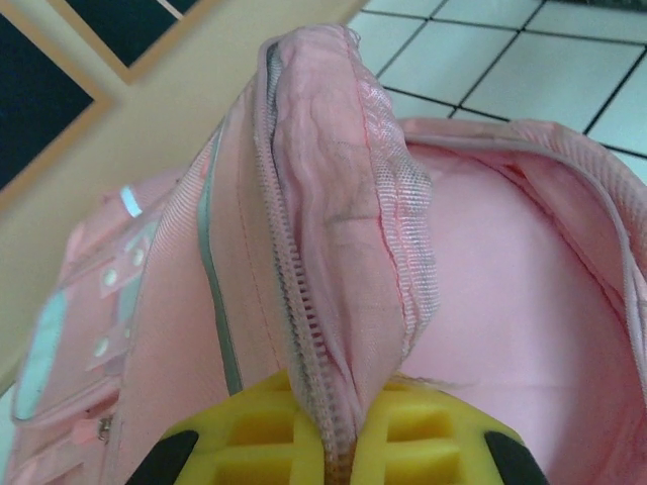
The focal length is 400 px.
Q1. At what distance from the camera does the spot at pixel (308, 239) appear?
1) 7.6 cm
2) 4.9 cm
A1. 1

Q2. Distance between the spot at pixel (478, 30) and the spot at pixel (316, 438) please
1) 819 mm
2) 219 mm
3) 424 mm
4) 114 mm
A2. 3

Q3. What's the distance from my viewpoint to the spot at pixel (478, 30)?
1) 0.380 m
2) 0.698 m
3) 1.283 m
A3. 1

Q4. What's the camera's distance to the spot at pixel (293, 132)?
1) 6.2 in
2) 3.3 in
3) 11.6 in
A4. 2

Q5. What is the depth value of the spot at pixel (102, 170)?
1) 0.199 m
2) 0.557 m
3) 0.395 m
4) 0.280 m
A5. 3

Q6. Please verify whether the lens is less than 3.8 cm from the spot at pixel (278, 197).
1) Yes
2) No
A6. 2

